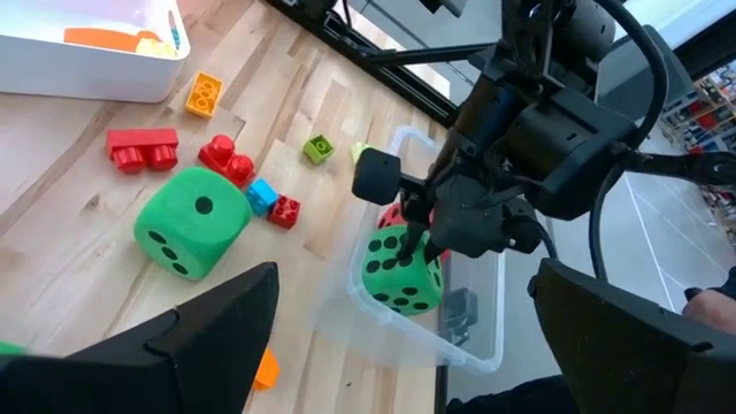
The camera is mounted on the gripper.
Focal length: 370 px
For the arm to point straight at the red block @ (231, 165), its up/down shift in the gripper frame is 1.7in down.
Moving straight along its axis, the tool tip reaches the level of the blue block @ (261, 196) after 12.5in.
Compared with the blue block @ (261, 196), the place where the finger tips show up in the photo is lower.
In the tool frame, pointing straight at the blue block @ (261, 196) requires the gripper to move down.
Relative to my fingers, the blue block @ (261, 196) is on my left.
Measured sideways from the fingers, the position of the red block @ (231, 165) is 6.9in left.
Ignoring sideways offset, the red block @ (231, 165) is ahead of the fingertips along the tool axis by 12.9in.
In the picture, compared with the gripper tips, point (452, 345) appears lower.
